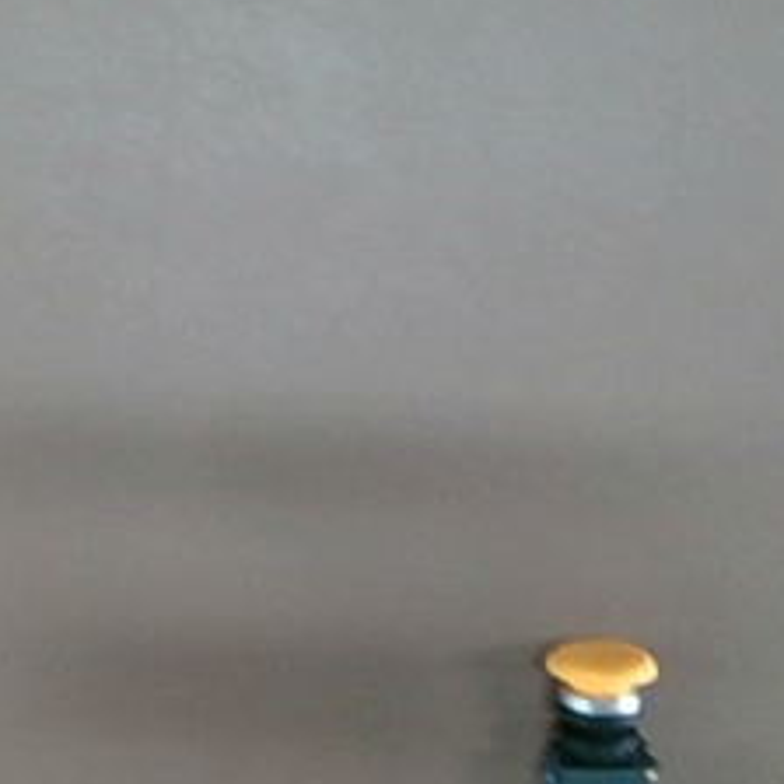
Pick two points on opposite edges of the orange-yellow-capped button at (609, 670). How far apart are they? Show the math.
Physical size: about 3.8 cm
Edge pixels: (547, 670), (656, 670)
Size in the image = 656 - 547 = 109 px
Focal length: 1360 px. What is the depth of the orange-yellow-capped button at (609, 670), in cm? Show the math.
Depth = focal length * physical size / size in the image = 1360 * 3.8 / 109 = 47.4 cm
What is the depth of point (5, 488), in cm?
51.1
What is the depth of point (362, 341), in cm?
49.4
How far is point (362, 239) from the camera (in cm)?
48.8
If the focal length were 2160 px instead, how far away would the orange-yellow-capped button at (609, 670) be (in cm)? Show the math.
Depth = focal length * physical size / size in the image = 2160 * 3.8 / 109 = 75.3 cm
